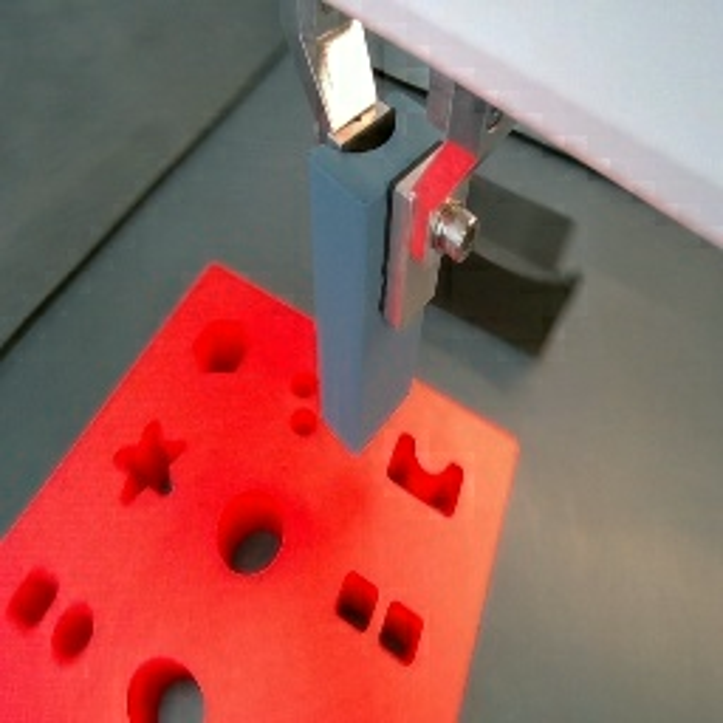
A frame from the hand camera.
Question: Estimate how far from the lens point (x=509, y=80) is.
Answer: 6.6 centimetres

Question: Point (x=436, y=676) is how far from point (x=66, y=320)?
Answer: 32.6 centimetres

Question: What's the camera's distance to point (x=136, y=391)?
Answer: 26.4 centimetres

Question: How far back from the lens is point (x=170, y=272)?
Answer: 37.4 centimetres

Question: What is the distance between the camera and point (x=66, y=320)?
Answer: 34.3 centimetres

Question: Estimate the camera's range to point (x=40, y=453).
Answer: 29.4 centimetres

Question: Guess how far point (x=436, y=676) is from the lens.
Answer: 21.1 centimetres

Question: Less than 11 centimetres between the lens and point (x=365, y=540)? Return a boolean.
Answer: false

